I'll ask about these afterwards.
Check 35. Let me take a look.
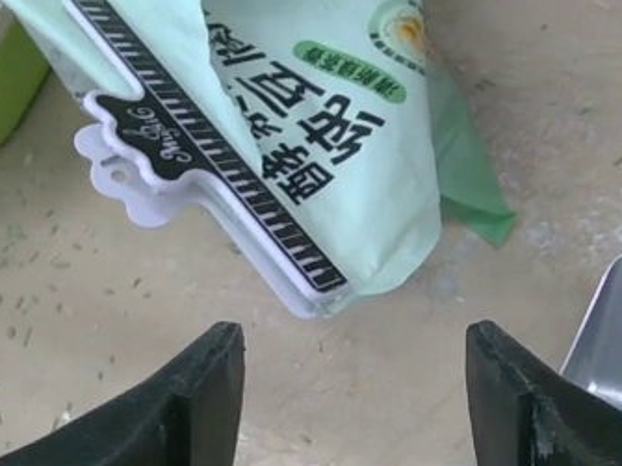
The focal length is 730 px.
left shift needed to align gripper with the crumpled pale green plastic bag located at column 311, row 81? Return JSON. {"value": true}
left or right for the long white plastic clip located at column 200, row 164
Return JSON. {"value": "left"}
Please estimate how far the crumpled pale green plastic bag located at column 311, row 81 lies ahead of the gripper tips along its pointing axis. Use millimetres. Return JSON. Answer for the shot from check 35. {"value_mm": 158}
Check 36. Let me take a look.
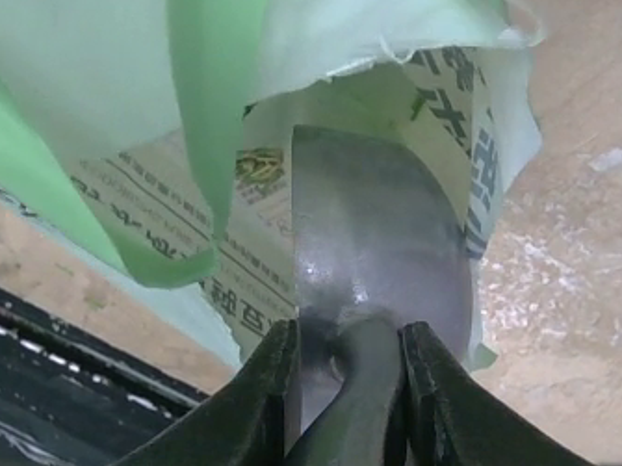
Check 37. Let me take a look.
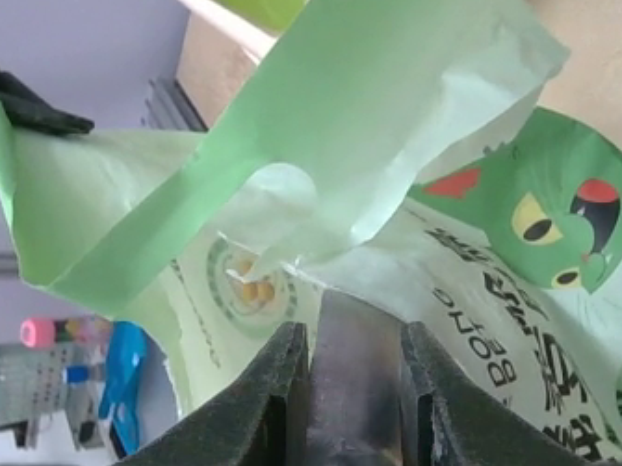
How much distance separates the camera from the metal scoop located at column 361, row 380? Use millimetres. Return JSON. {"value_mm": 129}
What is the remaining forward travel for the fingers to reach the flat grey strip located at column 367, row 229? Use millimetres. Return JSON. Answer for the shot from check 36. {"value_mm": 13}
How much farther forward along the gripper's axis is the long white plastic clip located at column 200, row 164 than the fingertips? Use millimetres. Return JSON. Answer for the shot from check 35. {"value_mm": 90}
